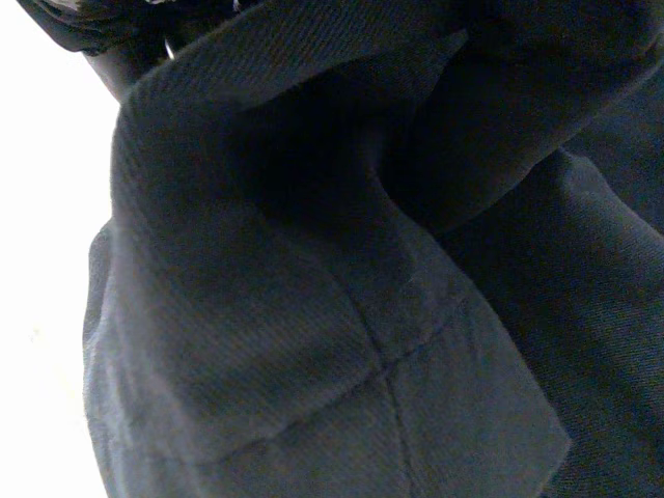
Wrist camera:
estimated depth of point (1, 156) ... 59.7 cm
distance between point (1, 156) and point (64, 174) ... 8.7 cm
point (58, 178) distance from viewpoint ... 61.5 cm
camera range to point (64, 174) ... 61.6 cm
